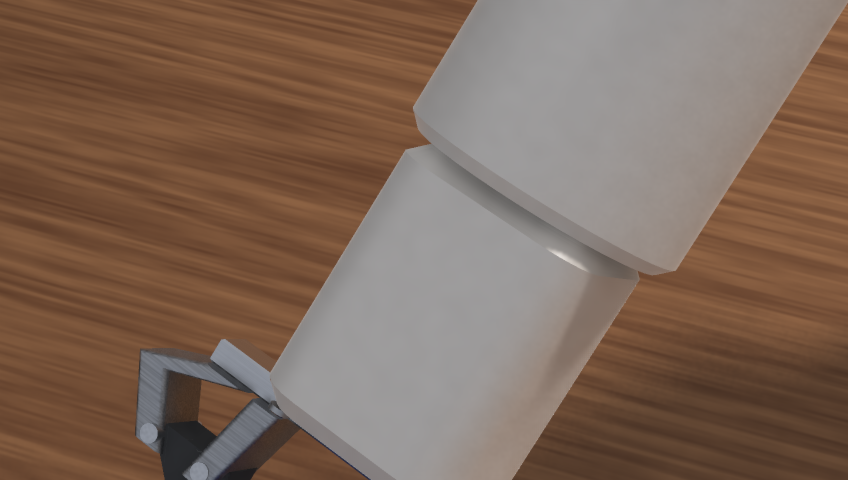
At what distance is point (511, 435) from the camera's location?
36.5cm

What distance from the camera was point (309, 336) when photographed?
359mm

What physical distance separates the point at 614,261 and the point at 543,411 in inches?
1.47

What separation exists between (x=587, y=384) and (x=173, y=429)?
20.6cm

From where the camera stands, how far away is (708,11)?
333 millimetres

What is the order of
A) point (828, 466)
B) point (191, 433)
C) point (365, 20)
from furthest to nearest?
point (365, 20), point (828, 466), point (191, 433)

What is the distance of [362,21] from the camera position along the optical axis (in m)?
0.70

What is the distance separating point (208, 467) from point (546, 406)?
75 mm

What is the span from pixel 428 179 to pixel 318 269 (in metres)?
0.26

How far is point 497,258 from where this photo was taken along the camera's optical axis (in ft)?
1.13

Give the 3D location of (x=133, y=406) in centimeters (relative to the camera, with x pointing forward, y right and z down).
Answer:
(56.3, -9.3, 5.3)

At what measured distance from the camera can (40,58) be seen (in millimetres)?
683

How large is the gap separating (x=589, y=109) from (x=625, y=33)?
1.6cm

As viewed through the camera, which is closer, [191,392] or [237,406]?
[191,392]

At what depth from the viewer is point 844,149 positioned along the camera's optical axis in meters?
0.64

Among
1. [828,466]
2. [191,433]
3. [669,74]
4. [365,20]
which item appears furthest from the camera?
[365,20]

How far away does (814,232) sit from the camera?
0.61m

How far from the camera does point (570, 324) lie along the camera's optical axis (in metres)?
0.35

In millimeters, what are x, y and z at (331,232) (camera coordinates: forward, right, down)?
(616, -32, -3)

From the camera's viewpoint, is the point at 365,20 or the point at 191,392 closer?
the point at 191,392

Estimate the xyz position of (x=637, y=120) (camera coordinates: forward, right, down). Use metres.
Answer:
(0.337, 0.041, -0.023)
